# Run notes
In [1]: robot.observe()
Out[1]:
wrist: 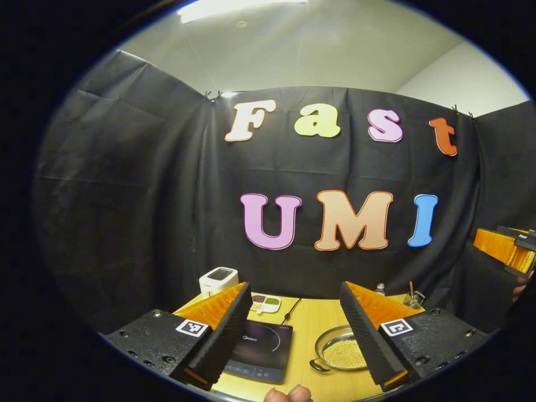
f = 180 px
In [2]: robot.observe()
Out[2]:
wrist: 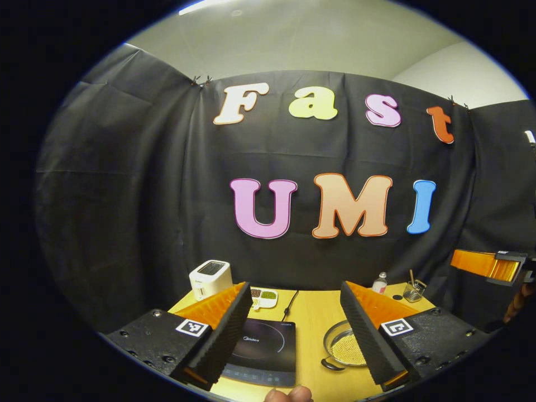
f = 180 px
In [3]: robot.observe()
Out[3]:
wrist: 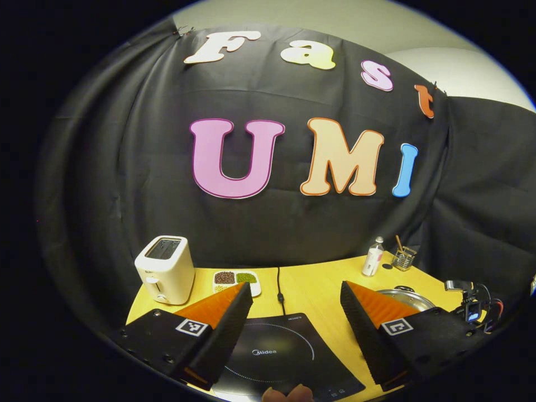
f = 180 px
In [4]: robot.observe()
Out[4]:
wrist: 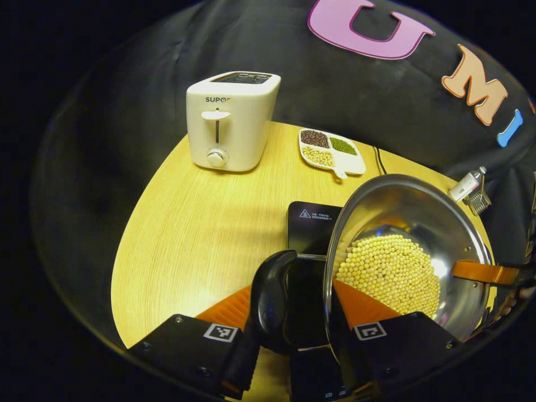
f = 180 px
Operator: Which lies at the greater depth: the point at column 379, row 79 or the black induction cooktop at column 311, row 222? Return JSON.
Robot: {"value": "point at column 379, row 79"}
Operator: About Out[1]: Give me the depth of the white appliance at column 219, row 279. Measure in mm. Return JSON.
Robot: {"value_mm": 712}
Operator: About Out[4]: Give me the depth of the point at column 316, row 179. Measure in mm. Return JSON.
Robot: {"value_mm": 313}
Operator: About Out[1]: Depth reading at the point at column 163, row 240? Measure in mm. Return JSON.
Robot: {"value_mm": 815}
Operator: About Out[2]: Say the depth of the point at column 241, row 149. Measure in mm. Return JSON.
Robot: {"value_mm": 773}
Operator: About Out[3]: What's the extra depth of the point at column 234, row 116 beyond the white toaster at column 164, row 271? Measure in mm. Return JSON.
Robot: {"value_mm": 143}
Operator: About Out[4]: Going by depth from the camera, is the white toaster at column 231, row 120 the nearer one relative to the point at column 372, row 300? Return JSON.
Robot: {"value": false}
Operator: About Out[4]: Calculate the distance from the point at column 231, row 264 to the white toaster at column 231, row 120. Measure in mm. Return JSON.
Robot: {"value_mm": 206}
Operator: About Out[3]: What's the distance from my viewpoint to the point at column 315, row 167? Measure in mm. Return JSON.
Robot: {"value_mm": 570}
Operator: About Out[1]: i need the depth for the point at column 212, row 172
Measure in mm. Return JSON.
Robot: {"value_mm": 932}
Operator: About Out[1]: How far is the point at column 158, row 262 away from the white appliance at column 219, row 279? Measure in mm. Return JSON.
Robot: {"value_mm": 376}
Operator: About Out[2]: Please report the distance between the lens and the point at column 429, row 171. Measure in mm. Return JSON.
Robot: {"value_mm": 590}
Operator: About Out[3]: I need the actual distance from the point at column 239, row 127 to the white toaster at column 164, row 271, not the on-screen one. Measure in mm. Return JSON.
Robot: {"value_mm": 512}
